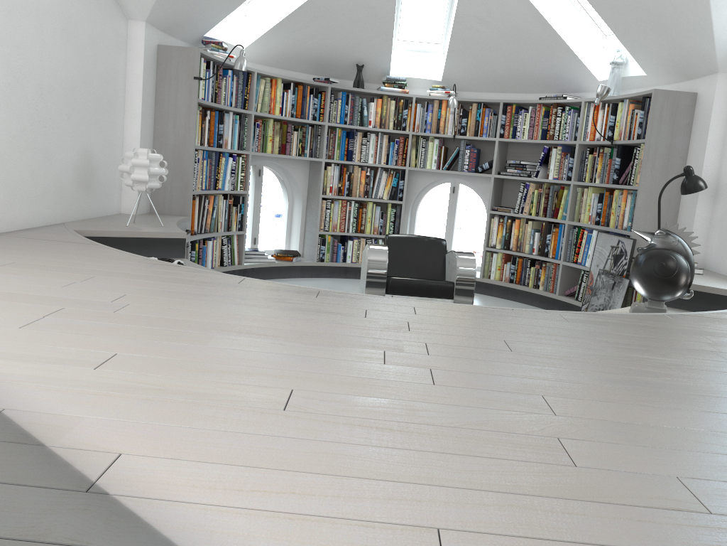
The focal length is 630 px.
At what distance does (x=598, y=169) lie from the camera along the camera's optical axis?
18.9ft

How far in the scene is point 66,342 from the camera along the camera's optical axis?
1.66 m

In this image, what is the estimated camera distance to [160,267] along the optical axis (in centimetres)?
284

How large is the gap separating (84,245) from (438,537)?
9.32 ft

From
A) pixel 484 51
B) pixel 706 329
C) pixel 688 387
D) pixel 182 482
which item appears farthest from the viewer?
pixel 484 51

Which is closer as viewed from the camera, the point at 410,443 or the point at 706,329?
the point at 410,443

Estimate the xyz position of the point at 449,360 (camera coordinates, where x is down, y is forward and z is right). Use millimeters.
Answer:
(307, 1824, 248)

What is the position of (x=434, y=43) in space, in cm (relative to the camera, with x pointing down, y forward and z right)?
(-229, 685, 77)

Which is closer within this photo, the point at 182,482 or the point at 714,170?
the point at 182,482

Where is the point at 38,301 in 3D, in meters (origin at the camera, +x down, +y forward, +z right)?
(0.15, 2.06, -1.06)

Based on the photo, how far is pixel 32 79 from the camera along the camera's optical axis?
11.8ft

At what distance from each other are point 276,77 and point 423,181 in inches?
80.7

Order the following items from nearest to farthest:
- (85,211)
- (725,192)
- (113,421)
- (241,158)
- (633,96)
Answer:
(113,421), (85,211), (725,192), (633,96), (241,158)

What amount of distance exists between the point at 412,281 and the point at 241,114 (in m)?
2.59

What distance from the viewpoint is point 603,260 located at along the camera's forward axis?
5.48m

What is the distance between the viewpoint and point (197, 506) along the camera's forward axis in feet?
3.11

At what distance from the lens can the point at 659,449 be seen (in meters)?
1.32

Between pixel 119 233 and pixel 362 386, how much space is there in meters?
2.89

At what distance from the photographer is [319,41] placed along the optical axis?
6334 mm

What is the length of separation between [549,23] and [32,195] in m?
4.49

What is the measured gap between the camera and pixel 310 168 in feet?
22.8

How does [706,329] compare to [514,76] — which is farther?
[514,76]

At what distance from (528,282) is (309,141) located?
2.71 meters
